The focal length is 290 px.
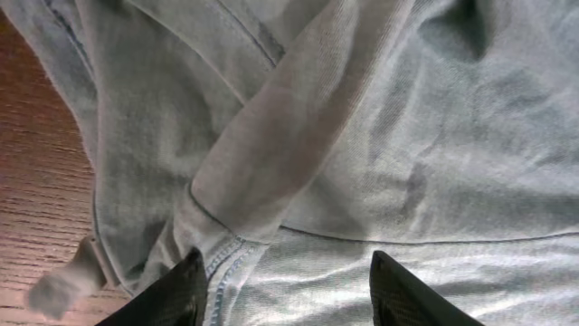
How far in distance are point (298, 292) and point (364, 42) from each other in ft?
0.311

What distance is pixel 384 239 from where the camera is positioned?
0.112m

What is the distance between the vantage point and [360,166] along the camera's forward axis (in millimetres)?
104

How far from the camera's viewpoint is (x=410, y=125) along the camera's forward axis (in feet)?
0.331

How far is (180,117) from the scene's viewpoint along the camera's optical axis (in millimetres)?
93

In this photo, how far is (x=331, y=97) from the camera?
9.3 centimetres

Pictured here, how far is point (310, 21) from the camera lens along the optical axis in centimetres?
8.8

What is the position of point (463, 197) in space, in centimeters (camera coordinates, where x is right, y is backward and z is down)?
(6.6, -11.1, 1.3)

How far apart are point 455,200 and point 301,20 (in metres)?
0.085

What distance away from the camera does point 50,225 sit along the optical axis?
0.101m

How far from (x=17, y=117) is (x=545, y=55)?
172mm

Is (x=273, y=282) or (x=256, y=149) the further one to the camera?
(x=273, y=282)

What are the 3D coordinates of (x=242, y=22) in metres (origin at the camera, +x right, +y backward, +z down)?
(-0.015, -0.088, -0.042)

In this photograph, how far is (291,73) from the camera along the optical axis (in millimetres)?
90

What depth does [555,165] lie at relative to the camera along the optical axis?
109 millimetres

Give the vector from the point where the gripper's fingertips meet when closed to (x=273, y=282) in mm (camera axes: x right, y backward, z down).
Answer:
(-6, -20, 13)

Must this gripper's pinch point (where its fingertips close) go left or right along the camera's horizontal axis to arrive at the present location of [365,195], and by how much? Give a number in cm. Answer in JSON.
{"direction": "right", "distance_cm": 2.8}

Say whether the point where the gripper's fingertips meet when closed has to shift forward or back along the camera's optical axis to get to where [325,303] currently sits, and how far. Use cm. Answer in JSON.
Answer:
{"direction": "forward", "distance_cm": 2.3}

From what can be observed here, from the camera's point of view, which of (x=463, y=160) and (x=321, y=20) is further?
(x=463, y=160)

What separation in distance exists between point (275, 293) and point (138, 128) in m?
0.079

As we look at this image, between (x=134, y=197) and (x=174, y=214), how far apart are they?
1.4cm

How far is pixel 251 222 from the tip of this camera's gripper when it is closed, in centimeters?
2.0

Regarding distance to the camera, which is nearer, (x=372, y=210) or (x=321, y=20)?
(x=321, y=20)

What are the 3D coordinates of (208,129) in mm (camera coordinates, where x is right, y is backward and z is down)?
(-26, -95, -11)

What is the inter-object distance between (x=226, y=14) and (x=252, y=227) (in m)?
0.069
